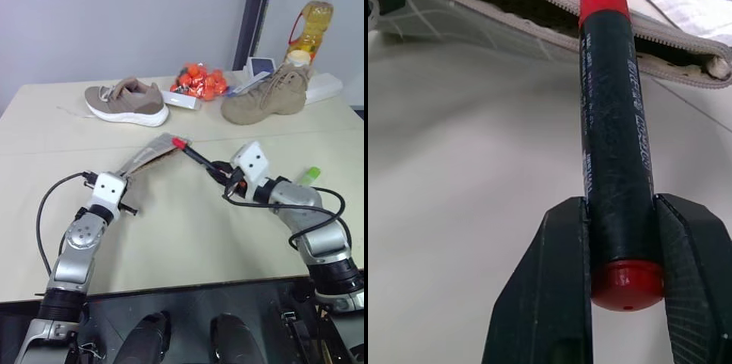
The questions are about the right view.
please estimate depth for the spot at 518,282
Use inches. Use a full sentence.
The spot at 518,282 lies at roughly 2.7 inches from the camera.
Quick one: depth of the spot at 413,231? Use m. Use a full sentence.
From where the picture was taken, the spot at 413,231 is about 0.173 meters away.
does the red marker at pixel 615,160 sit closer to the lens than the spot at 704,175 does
Yes.
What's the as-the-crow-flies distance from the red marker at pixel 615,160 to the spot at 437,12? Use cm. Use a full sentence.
The direct distance between the red marker at pixel 615,160 and the spot at 437,12 works out to 13.6 centimeters.
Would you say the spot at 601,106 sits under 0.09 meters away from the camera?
No.
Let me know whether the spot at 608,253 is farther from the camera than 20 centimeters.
No.
